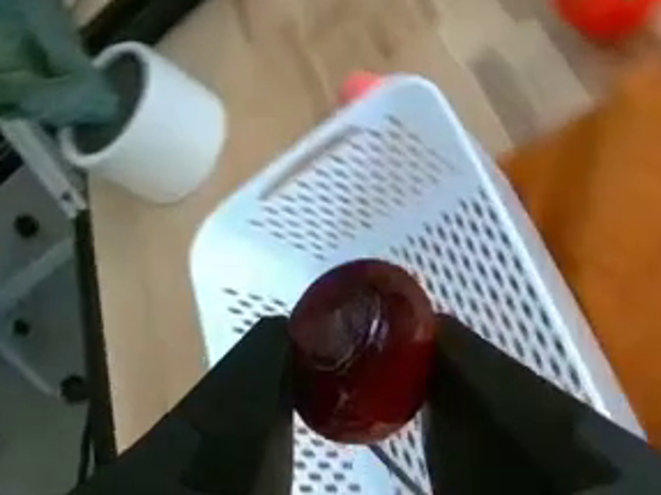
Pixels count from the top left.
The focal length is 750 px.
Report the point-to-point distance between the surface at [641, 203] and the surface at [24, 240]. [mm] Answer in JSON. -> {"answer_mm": 2080}
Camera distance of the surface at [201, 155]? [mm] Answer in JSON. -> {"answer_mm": 517}
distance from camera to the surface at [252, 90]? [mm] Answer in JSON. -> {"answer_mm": 530}
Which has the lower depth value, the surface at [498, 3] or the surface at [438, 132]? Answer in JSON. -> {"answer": "surface at [438, 132]"}
